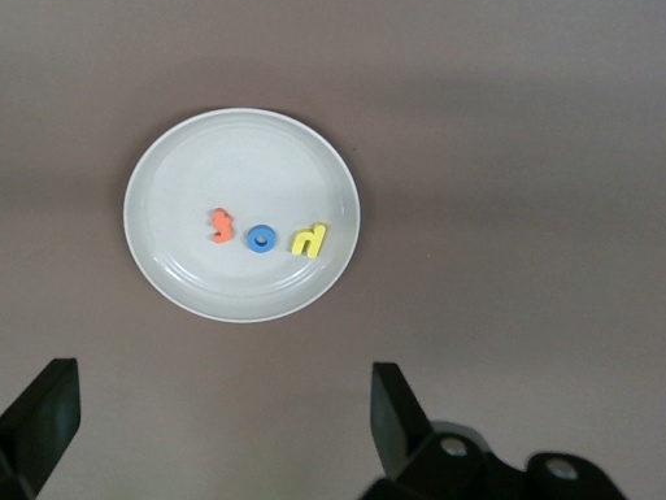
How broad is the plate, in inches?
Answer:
7.7
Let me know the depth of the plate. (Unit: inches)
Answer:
16.9
